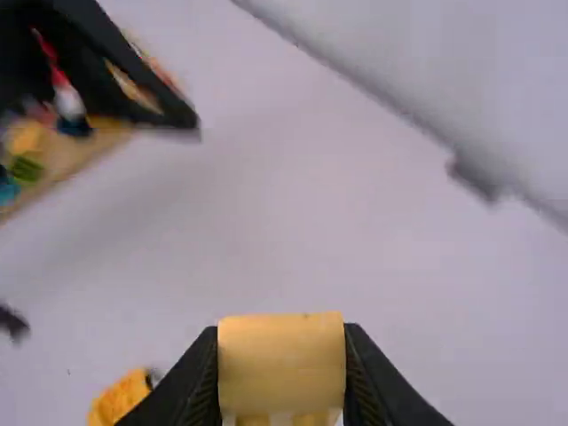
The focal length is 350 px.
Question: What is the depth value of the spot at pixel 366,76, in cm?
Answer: approximately 48.1 centimeters

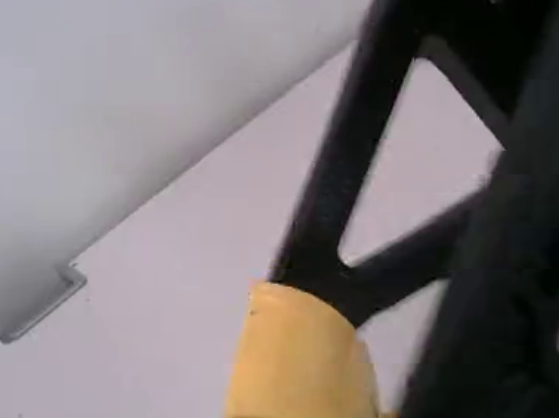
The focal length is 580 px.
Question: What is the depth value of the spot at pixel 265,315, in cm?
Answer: approximately 7.9 centimeters

